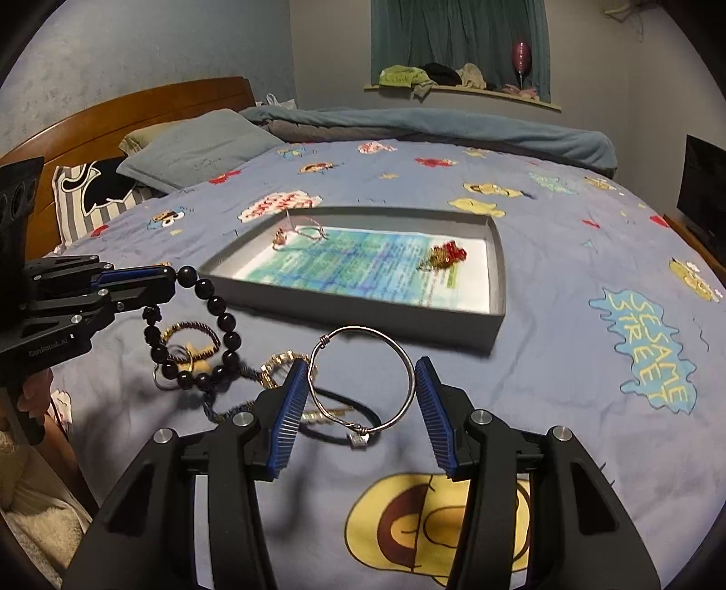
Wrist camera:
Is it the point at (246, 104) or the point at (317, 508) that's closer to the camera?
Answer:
The point at (317, 508).
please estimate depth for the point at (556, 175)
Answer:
628 mm.
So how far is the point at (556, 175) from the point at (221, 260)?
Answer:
885 mm.
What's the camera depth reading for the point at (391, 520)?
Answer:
110 mm.
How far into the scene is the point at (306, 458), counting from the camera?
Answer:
142 mm.
